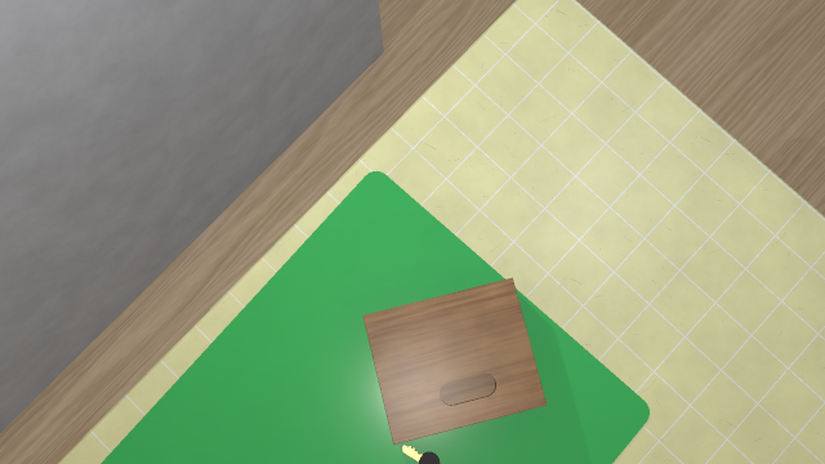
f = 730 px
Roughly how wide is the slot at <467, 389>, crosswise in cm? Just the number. 2.0
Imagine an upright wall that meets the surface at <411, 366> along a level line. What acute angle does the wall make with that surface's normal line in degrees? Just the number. 0
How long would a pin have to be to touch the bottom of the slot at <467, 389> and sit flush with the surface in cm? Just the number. 1.0
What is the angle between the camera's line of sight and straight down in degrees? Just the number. 8
